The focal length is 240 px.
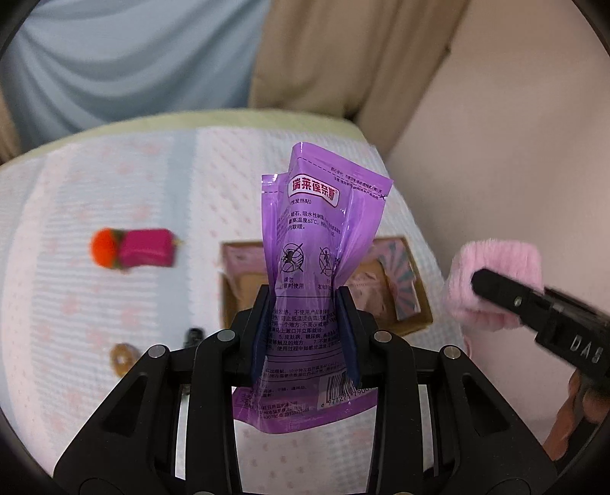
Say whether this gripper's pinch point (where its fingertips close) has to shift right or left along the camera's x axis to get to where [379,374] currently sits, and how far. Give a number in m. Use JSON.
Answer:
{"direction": "right", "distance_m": 0.025}

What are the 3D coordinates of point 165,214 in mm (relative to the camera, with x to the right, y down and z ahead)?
(-295, -48, 426)

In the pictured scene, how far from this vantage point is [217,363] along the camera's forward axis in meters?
0.062

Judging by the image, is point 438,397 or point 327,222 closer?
point 438,397

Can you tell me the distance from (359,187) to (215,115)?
2.178 feet

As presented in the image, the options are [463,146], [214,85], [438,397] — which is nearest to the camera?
[438,397]

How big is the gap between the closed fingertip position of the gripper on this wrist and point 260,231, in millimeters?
349

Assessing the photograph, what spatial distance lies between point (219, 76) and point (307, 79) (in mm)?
352

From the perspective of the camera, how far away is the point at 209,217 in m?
0.451

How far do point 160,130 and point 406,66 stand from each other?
2.638 ft

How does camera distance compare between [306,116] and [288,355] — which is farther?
[306,116]

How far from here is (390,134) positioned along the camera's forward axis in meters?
0.779

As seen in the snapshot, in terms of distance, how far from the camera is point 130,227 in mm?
387

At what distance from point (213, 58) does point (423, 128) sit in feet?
2.599

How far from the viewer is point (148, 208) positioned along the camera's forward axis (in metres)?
0.420

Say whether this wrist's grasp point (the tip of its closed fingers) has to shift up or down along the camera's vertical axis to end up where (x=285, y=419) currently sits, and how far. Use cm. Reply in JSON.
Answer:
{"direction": "down", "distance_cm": 5.9}

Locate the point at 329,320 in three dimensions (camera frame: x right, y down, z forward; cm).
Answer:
(1.2, 4.1, 10.9)

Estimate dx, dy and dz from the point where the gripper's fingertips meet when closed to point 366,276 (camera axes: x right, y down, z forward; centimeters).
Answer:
(11.9, 4.1, 29.5)

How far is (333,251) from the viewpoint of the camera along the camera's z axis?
0.120 metres

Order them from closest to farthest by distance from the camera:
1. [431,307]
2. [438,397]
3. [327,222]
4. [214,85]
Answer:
[438,397] → [327,222] → [431,307] → [214,85]

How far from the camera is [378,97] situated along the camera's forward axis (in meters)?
0.659

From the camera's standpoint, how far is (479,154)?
0.477m

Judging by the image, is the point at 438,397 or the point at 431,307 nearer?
the point at 438,397

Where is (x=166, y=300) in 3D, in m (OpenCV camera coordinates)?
(-0.246, 0.113, 0.347)

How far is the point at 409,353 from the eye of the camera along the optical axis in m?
0.066

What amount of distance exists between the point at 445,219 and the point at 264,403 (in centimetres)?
73.0

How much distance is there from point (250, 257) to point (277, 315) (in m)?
0.270
